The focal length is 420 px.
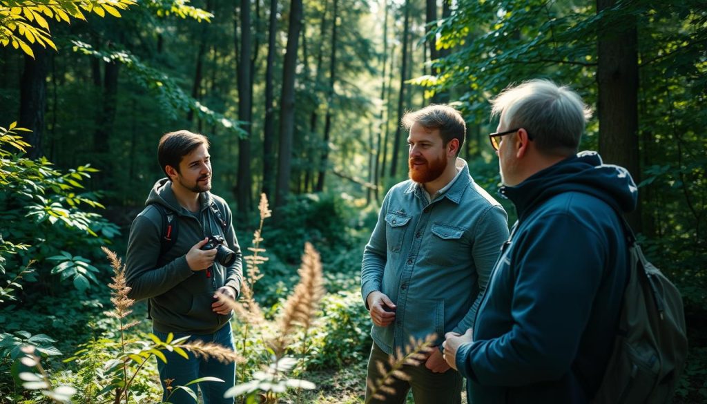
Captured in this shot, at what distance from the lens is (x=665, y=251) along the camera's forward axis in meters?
5.02

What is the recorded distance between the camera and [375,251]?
2883 mm

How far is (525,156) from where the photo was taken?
1.58 meters

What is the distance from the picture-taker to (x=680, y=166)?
15.1ft

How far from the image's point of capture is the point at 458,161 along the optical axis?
2.62m

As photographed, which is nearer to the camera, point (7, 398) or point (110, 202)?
point (7, 398)

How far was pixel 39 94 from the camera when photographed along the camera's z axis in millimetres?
6273

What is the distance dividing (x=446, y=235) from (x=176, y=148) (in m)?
1.72

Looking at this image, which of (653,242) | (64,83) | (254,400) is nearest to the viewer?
(254,400)

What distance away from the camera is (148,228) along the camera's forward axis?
253 cm

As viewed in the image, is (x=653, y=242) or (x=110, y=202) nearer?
(x=653, y=242)

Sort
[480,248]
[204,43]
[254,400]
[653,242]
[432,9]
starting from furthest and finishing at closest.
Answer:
[204,43]
[432,9]
[653,242]
[480,248]
[254,400]

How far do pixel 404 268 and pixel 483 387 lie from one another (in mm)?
919

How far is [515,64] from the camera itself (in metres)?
4.95

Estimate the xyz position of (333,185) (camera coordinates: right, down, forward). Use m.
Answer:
(-1.15, -0.97, 24.80)

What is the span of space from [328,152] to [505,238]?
18.5m

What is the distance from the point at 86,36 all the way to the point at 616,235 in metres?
9.83

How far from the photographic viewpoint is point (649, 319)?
4.59 feet

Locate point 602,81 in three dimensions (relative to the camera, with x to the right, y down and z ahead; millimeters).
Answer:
(2809, -1356, 4785)

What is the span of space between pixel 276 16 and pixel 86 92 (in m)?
6.64

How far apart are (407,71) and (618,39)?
21412 mm

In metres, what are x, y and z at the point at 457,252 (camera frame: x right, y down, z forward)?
(0.58, 0.28, 2.35)

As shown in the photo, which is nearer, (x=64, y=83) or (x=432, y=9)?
(x=432, y=9)
